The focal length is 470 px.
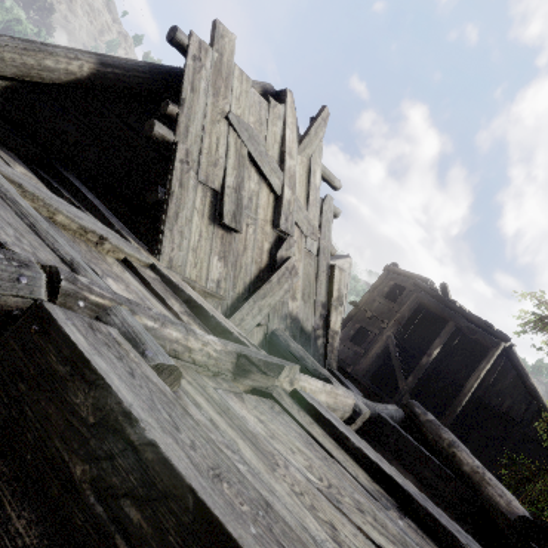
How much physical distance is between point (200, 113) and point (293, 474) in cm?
523

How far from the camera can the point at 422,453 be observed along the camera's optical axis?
22.6ft

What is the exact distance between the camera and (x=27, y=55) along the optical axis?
5.71m

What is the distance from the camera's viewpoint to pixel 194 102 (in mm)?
6382

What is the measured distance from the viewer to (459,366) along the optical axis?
74.2ft

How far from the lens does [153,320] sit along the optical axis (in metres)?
2.56

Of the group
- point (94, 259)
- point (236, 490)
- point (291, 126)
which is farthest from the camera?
point (291, 126)

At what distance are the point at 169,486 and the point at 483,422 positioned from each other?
23194 mm

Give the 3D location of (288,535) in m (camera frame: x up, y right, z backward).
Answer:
(-0.85, 0.05, -1.48)

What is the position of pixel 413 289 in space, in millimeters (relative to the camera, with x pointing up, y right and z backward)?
(-803, 7077, -23207)

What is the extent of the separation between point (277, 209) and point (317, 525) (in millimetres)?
5878

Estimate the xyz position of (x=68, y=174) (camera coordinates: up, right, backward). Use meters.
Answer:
(1.23, -2.55, -6.41)

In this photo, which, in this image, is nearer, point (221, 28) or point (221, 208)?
point (221, 208)

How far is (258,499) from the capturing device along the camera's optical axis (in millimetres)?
1564

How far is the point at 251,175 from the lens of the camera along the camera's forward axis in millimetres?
7084

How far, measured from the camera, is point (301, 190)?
8117 mm

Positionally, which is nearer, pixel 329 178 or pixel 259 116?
pixel 259 116

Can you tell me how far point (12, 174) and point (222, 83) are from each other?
370 cm

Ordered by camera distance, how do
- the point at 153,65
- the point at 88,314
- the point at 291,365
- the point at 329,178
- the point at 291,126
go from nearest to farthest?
the point at 88,314 → the point at 291,365 → the point at 153,65 → the point at 291,126 → the point at 329,178

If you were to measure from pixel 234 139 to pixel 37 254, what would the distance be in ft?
16.1

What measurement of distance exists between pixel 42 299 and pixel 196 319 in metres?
2.75

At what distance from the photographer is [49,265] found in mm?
2122

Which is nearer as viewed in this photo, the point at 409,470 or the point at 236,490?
the point at 236,490
